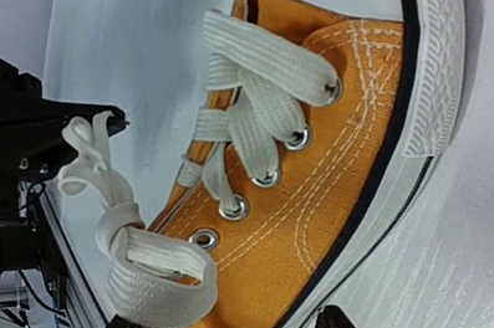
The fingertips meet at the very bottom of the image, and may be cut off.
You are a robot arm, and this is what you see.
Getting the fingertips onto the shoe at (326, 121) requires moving 2 cm right, 3 cm up and 4 cm forward.
